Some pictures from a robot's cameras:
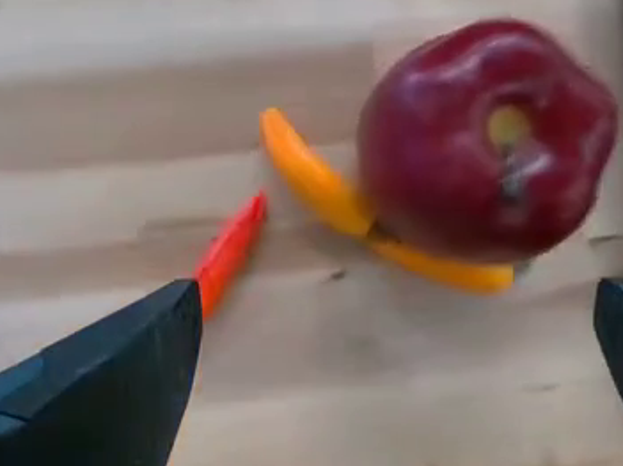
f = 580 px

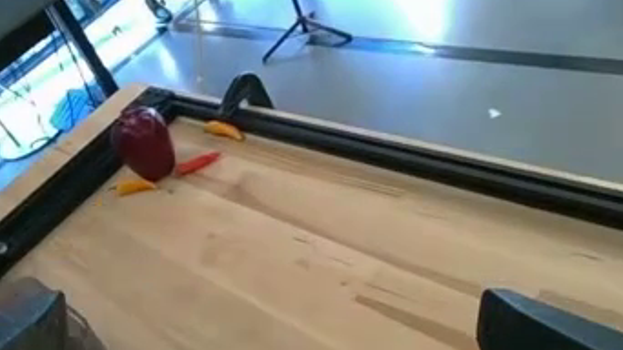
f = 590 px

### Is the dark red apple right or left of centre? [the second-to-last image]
right

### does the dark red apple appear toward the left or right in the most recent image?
left

